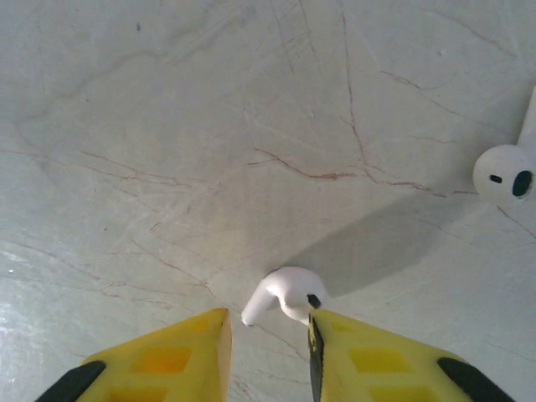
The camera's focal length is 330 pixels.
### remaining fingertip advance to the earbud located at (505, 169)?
About 0.3 inches

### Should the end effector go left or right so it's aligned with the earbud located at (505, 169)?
Right

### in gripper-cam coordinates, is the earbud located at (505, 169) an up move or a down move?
Up

